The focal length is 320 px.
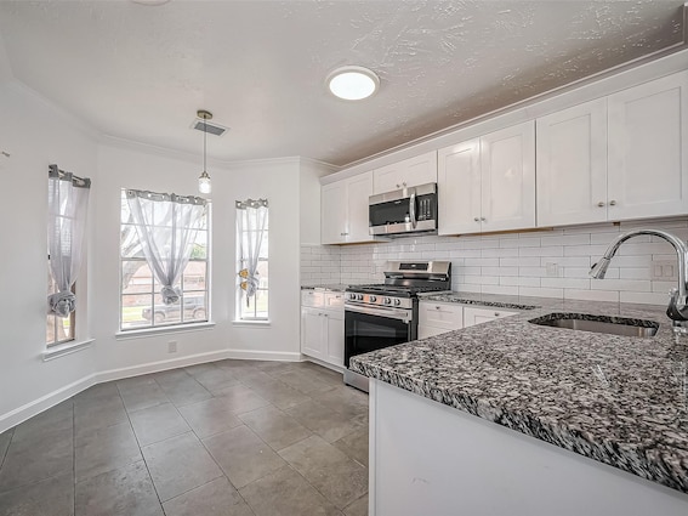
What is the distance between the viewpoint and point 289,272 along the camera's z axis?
4007 mm

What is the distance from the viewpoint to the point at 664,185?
5.86ft

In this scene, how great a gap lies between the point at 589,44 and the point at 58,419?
14.6 feet

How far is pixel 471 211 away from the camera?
269 cm

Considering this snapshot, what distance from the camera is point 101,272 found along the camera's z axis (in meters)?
3.32

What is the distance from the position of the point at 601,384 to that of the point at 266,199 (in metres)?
3.89

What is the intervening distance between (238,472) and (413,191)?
256 centimetres

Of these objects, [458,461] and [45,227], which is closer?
[458,461]

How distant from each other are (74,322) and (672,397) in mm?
4071

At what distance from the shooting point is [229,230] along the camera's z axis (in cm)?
414

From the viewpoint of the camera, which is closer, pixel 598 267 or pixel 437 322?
pixel 598 267

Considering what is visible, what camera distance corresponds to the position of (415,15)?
170 centimetres

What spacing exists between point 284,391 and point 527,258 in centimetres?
245

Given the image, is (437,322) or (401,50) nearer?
(401,50)

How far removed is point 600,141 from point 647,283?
3.24 ft

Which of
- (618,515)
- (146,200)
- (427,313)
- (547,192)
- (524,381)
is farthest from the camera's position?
(146,200)

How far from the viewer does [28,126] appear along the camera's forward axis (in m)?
2.58

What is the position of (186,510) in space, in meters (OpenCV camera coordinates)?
(-0.78, 1.24, 1.61)

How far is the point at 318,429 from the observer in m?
2.35

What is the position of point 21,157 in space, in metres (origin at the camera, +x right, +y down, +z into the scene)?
(-2.48, -0.78, 2.53)

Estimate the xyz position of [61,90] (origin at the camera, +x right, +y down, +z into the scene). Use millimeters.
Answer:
(-2155, -1280, 2504)

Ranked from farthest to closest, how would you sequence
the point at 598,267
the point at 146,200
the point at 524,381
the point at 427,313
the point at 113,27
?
1. the point at 146,200
2. the point at 427,313
3. the point at 113,27
4. the point at 598,267
5. the point at 524,381

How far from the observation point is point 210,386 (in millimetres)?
3167
